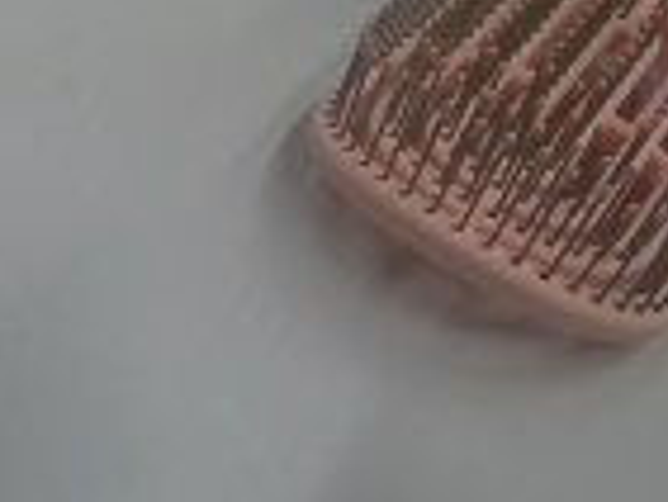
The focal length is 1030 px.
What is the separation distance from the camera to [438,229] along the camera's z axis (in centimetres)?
17.8

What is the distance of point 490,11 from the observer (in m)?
0.222

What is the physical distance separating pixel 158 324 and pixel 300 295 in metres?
0.026

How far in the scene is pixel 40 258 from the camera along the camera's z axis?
6.64 inches

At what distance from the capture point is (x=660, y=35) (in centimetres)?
22.7

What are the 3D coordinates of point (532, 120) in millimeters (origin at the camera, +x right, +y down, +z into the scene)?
(34, -23, 201)

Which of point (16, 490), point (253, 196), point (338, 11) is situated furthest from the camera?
point (338, 11)

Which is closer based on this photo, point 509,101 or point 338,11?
point 509,101

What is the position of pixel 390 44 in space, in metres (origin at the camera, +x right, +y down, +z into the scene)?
(0.010, -0.039, 0.209)

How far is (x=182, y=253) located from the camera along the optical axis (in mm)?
179

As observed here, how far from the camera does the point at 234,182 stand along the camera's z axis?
193 mm

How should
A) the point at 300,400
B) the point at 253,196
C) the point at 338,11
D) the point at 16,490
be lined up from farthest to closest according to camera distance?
the point at 338,11 → the point at 253,196 → the point at 300,400 → the point at 16,490

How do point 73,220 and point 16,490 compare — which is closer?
point 16,490

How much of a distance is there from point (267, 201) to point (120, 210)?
0.091ft

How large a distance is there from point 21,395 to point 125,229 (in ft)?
0.128

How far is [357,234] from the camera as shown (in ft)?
0.635

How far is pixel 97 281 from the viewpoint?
0.555 feet

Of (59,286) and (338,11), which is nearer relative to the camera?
(59,286)

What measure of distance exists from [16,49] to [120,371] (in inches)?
3.05

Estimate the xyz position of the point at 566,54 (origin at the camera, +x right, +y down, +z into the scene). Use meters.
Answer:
(0.042, -0.037, 0.215)

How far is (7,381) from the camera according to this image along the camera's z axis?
152 mm

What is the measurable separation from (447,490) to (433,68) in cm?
8.1

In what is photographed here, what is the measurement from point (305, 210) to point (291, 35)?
0.164 feet
